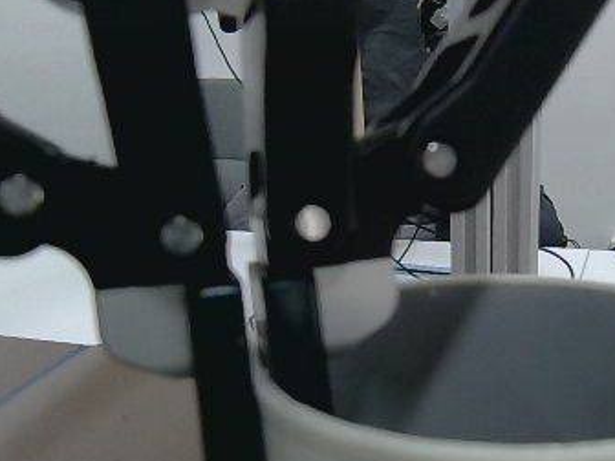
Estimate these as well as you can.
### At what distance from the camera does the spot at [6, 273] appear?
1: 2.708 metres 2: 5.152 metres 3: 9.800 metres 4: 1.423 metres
4: 1.423 metres

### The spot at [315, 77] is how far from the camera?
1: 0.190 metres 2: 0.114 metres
2: 0.114 metres

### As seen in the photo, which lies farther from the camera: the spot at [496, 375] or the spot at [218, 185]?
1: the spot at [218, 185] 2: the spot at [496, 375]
2: the spot at [496, 375]

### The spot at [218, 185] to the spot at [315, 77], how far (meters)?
0.019 metres

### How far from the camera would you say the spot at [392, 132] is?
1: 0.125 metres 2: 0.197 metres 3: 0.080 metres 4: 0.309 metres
1: 0.125 metres

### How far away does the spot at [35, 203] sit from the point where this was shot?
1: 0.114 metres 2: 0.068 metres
1: 0.114 metres

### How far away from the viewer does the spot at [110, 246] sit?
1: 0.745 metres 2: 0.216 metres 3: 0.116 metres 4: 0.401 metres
3: 0.116 metres

